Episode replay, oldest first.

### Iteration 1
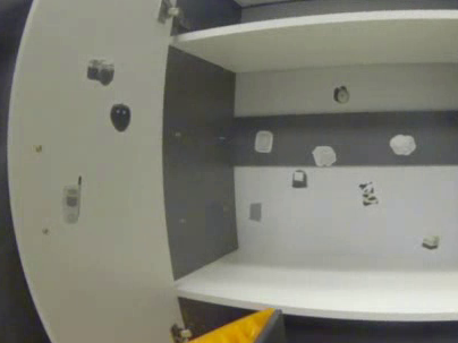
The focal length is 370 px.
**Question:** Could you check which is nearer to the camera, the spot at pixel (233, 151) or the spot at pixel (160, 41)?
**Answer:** The spot at pixel (160, 41)

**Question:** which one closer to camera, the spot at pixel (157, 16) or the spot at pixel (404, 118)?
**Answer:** The spot at pixel (157, 16)

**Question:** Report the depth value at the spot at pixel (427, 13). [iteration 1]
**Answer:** Approx. 0.374 m


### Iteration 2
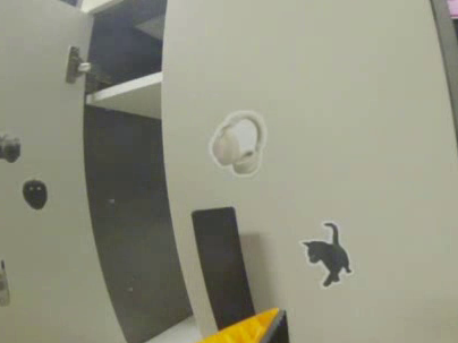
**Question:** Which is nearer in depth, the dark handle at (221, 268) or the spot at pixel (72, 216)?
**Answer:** The dark handle at (221, 268)

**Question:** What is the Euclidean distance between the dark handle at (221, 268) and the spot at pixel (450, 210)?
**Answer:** Approx. 0.206 m

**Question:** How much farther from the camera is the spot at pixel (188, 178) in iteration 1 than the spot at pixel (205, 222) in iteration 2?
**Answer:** 0.380 m

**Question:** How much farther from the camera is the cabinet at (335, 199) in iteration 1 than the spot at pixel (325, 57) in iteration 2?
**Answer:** 0.444 m

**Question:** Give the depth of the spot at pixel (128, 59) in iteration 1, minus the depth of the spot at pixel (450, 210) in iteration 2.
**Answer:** 0.204 m

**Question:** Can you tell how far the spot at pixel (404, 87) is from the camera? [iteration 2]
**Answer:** Approx. 0.281 m

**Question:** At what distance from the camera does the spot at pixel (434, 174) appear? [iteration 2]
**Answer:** Approx. 0.278 m

